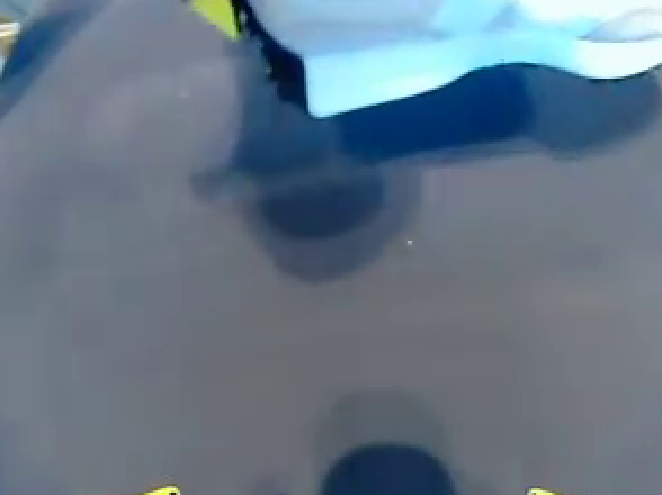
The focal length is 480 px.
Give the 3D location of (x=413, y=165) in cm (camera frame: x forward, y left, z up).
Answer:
(28.3, -4.9, 5.1)

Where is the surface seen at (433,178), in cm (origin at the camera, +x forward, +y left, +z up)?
(27.8, -6.0, 4.2)

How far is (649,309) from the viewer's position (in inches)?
9.13

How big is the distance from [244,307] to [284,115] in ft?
0.431

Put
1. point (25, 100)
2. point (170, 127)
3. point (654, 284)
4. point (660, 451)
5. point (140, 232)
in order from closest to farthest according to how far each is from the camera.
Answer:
1. point (660, 451)
2. point (654, 284)
3. point (140, 232)
4. point (170, 127)
5. point (25, 100)

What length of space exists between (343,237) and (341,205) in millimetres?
20

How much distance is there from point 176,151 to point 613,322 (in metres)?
0.295

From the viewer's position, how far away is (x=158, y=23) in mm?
373

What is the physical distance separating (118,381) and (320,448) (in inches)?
4.99

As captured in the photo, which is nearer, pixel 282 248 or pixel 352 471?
pixel 352 471

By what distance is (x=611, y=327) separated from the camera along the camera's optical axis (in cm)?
23.1

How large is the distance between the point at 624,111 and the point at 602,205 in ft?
0.296

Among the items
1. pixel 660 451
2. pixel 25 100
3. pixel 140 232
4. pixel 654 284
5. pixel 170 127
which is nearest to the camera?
pixel 660 451

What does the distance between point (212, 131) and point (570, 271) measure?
244 millimetres

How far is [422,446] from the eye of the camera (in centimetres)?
22.1

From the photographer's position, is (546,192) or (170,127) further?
(170,127)

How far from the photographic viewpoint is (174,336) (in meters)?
0.258

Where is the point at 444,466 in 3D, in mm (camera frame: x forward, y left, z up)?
(215, -57, -109)

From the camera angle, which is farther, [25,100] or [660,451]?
[25,100]

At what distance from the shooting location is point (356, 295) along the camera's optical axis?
0.255 m

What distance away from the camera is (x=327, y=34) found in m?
0.200

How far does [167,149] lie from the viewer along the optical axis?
1.020 feet

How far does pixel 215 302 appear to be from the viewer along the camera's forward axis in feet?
0.863
